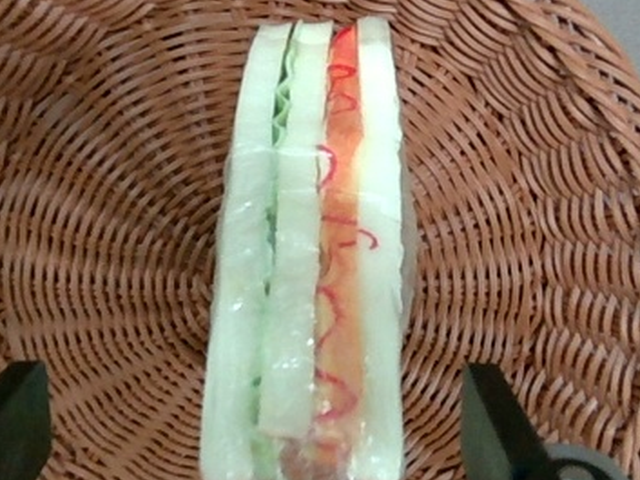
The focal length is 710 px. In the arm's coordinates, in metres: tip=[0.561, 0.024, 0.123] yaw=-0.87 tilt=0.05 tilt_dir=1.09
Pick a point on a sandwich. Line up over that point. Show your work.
Sandwich: pixel (305, 285)
Spot straight below the gripper: (261, 372)
Error right in the picture ≈ 0.010 m
Error up in the picture ≈ 0.015 m
Picture right, in the arm's axes = (cos(yaw), sin(yaw)) = (cos(-0.87), sin(-0.87)) = (0.645, -0.764)
Picture up, in the arm's axes = (-sin(yaw), cos(yaw)) = (0.764, 0.645)
Move = error right · picture right + error up · picture up = 0.010 · (0.645, -0.764) + 0.015 · (0.764, 0.645) = (0.018, 0.002) m
Target = tip + move = (0.561, 0.024) + (0.018, 0.002) = (0.579, 0.026) m
Distance to move = √(0.018² + 0.002²) = 0.018 m
Lined up already (within 0.02 m)? 0.018 < 0.02, so yes
